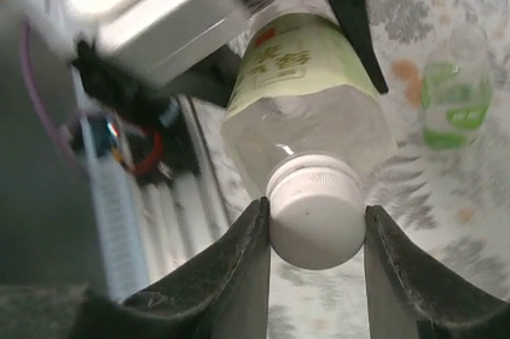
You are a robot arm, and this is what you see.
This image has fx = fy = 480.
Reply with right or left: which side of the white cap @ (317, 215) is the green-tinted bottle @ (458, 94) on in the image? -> Right
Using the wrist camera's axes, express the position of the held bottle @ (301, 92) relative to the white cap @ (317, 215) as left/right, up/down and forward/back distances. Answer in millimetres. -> 6 mm to the left, 40 mm up, 33 mm forward
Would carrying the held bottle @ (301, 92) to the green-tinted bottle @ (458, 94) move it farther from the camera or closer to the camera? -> Farther
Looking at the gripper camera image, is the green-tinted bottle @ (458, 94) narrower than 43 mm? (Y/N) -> N
